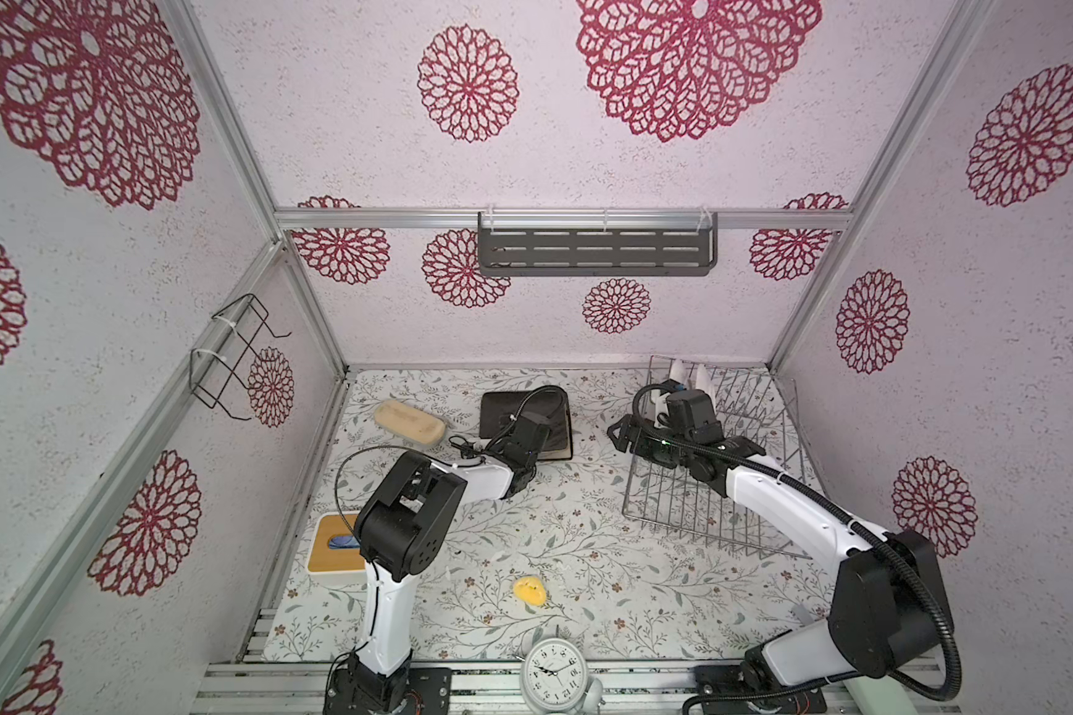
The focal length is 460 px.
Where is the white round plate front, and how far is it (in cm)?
(678, 368), 100.8 cm
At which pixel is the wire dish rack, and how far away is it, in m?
(765, 409), 1.150 m
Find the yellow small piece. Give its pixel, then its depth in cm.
(530, 589), 84.0 cm
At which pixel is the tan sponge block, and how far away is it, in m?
(398, 418), 1.076 m
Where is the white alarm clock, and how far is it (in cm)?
(554, 681), 73.2 cm
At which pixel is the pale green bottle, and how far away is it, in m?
(886, 707), 0.718 m
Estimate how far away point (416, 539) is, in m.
0.53
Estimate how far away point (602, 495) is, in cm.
99.6
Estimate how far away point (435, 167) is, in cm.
87.3
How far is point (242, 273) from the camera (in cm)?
87.0
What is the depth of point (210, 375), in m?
0.74
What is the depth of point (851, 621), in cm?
45.7
